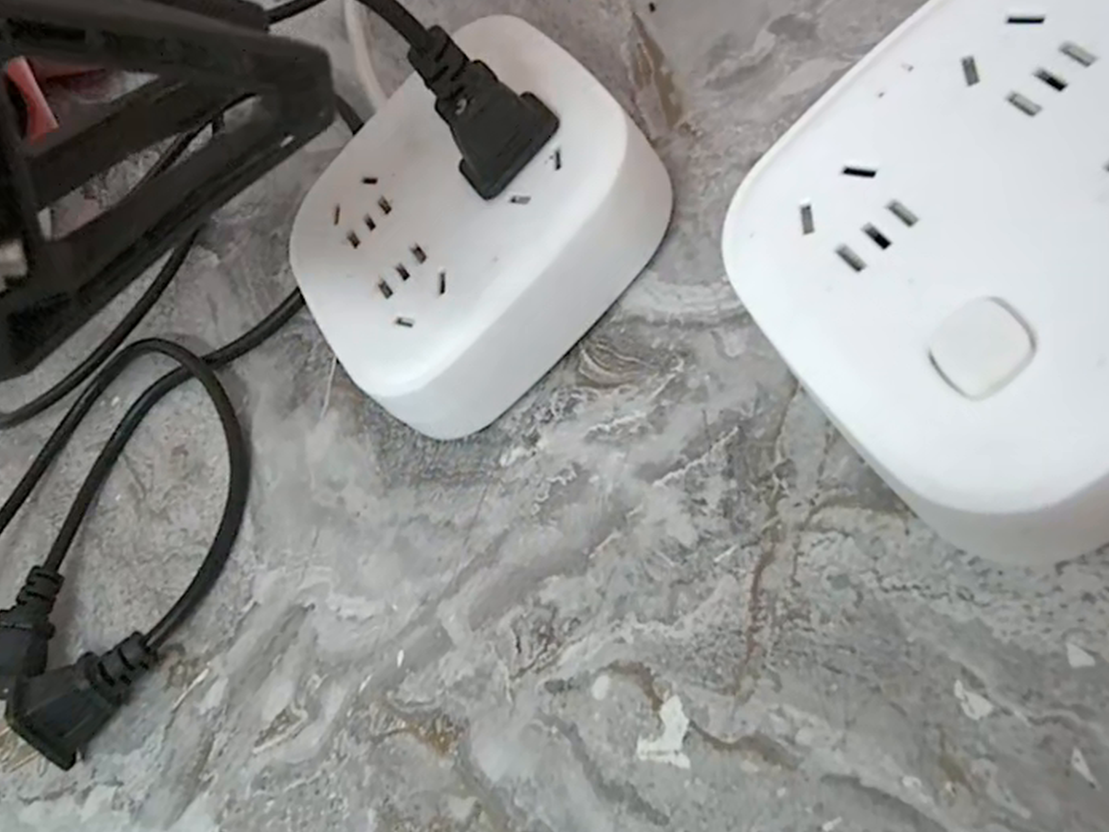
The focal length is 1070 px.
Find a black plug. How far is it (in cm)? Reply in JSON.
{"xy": [13, 652], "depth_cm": 33.7}
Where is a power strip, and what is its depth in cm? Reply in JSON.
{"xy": [460, 286], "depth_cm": 27.4}
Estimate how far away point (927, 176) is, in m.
0.213
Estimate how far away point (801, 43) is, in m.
0.288
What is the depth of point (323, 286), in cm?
30.5
